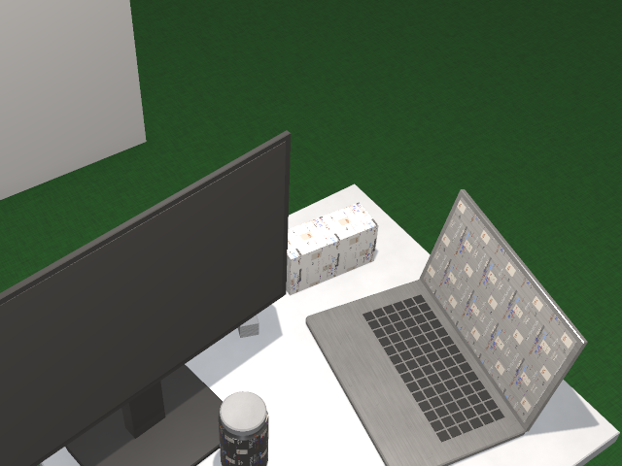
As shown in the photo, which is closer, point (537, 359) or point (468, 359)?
point (537, 359)

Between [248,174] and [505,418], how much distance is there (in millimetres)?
569

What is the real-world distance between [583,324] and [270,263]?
1.444 meters

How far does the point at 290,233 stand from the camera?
1.550 meters

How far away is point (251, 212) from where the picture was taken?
1226mm

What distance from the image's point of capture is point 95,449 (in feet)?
4.419

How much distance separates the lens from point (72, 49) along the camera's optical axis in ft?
8.474

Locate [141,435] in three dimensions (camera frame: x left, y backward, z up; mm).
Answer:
(250, -1367, -298)

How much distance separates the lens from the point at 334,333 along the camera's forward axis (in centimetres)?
150.9

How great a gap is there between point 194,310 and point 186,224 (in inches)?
6.62

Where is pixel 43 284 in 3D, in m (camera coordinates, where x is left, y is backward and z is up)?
(0.293, -1.017, -0.057)

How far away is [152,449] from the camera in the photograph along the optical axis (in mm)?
1352

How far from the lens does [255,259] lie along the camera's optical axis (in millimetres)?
1300

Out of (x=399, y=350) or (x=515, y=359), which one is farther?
(x=399, y=350)

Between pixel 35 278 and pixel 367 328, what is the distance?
65.6cm

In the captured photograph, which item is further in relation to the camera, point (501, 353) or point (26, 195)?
point (26, 195)

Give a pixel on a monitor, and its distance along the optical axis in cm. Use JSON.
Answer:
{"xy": [143, 322], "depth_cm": 119.2}

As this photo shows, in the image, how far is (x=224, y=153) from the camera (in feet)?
9.677

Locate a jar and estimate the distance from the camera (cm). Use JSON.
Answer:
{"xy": [243, 430], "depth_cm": 124.1}
